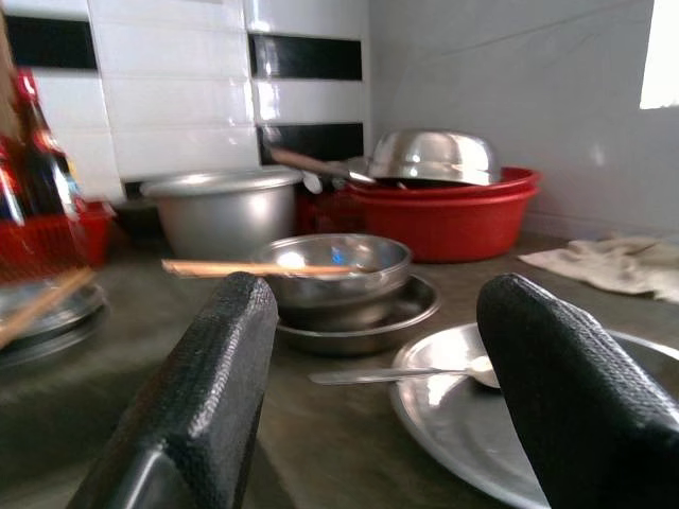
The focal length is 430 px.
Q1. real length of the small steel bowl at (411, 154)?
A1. 0.171 m

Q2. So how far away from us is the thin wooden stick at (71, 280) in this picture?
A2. 0.433 m

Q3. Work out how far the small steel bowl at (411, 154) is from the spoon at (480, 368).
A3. 0.368 m

